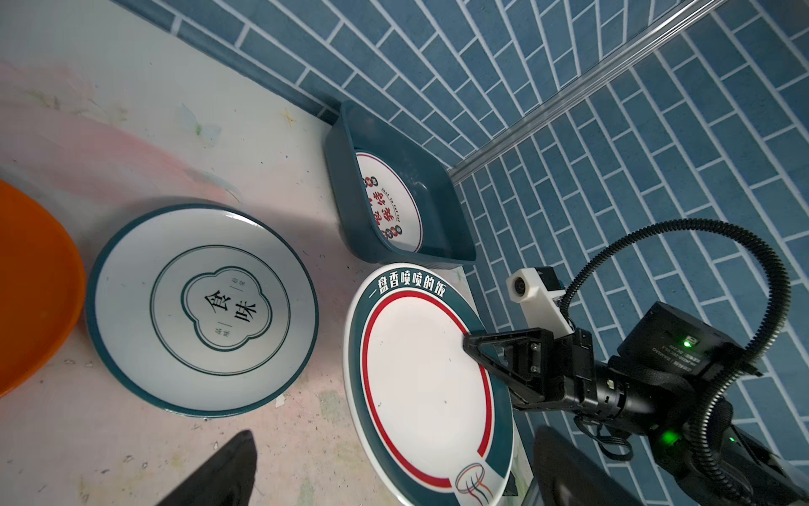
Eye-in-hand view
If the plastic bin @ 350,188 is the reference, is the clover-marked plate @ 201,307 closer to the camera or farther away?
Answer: closer
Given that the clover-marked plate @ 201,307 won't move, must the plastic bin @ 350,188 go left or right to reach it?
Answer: left
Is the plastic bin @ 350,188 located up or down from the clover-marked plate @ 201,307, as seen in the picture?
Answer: up
